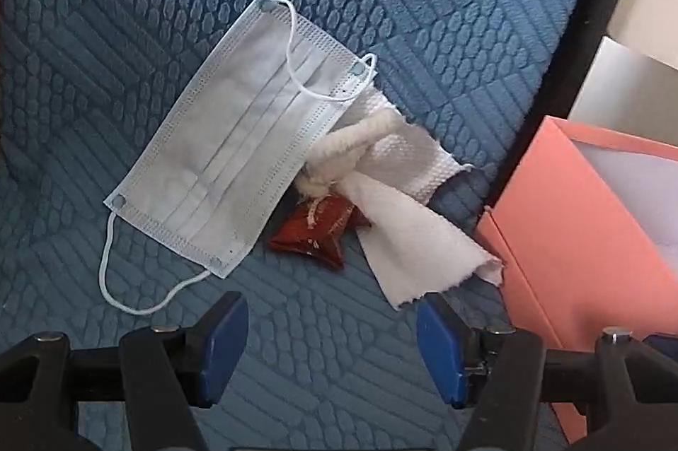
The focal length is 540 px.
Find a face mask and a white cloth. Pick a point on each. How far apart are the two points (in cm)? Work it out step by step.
Face mask: at (207, 185), depth ≈ 31.3 cm
White cloth: at (383, 162), depth ≈ 35.0 cm
Gap in the image plane ≈ 10.8 cm
Depth gap = 35.0 − 31.3 = 3.7 cm
Straight-line distance = √(gap in the image plane² + depth gap²) = √(10.8² + 3.7²) = 11.4 cm
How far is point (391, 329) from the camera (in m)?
0.35
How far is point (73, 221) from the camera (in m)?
0.29
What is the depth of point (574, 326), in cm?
30.8
